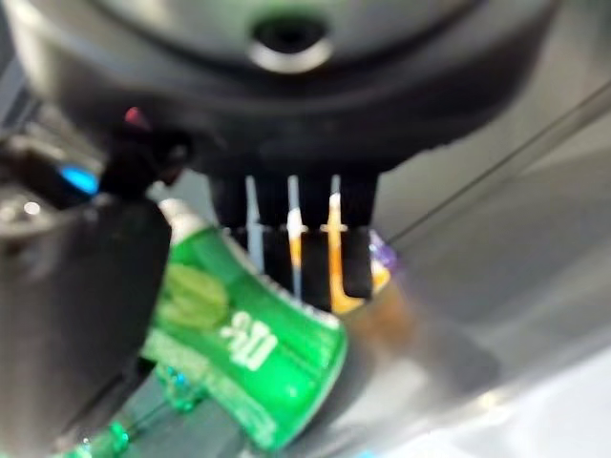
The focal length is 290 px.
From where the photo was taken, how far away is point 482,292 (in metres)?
0.086

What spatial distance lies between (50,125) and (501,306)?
4.57 inches

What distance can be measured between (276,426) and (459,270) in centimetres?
8.7

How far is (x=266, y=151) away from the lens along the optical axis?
0.065 meters

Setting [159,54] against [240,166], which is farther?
[240,166]

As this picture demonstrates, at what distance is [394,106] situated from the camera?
0.177ft

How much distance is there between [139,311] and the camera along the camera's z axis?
7.0cm

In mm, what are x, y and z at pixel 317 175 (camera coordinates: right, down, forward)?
(4, -18, 82)

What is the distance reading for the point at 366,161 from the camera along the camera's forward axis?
2.85 inches

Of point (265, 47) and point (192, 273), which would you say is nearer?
point (265, 47)

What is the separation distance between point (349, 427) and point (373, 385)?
1.3 cm

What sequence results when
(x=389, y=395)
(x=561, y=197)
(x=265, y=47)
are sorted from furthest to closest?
(x=561, y=197) > (x=389, y=395) > (x=265, y=47)

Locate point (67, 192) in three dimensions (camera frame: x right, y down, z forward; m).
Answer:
(-0.049, -0.010, 0.060)

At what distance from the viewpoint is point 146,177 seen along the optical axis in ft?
0.220

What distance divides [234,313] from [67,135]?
5.8cm

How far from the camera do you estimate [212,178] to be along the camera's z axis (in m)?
0.112

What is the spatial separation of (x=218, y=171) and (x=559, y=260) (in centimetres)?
9.2

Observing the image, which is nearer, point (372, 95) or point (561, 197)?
point (372, 95)

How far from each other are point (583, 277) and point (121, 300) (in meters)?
0.102

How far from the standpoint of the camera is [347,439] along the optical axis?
7.1 centimetres

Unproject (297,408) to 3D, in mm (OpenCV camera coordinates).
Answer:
(-2, 49, 83)

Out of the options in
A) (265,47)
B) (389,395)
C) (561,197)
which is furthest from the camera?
(561,197)

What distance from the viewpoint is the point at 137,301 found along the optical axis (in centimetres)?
6.9
